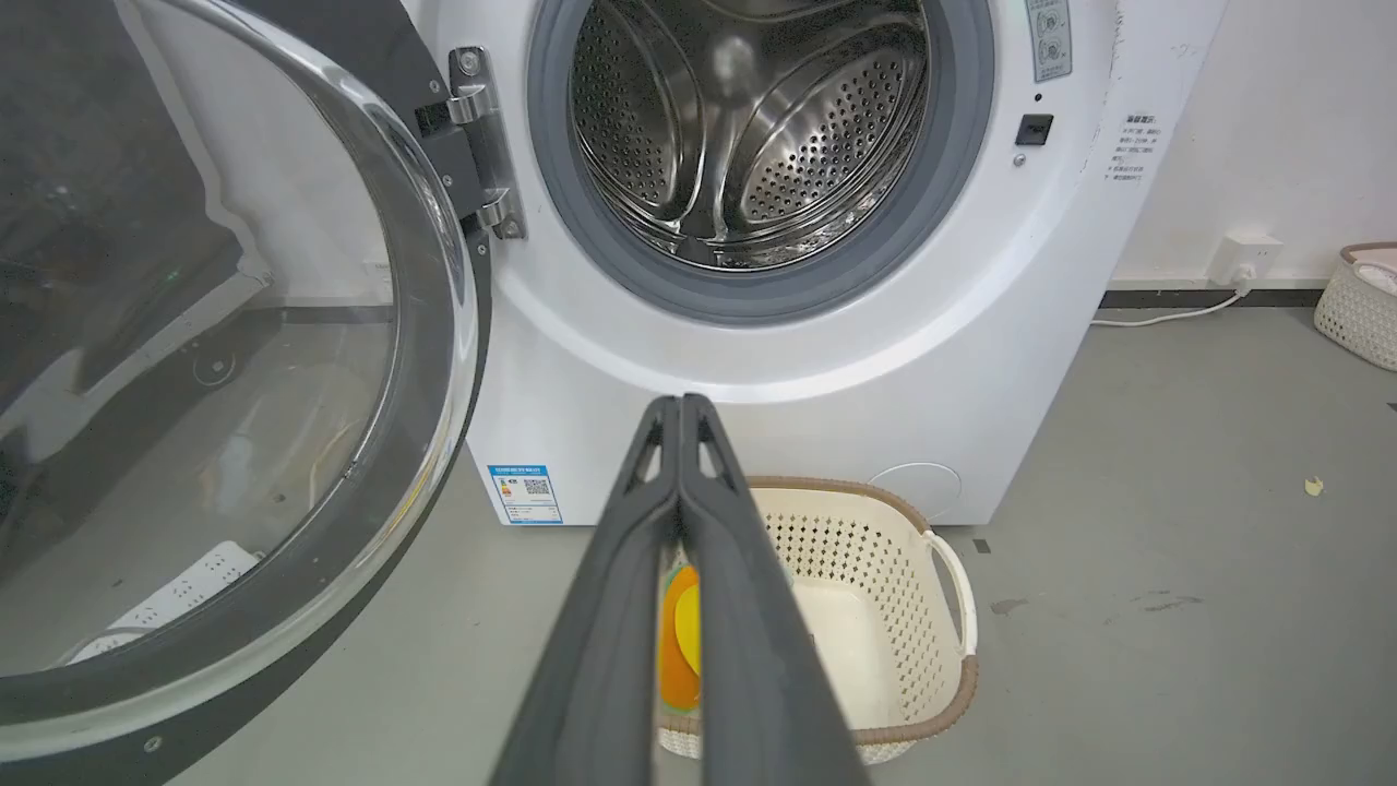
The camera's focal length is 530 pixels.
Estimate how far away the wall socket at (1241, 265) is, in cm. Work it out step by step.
Physical span ≈ 9.9 cm
Edge pixels: (1233, 286), (1255, 235)
Span in the image = √((1255 − 1233)² + (286 − 235)²) = 56 px
Distance = focal length × physical span ÷ span in the image = 530 × 9.9 ÷ 56 = 93.7 cm
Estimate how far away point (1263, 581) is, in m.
0.621
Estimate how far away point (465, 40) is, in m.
0.368
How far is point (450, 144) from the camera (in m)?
0.356
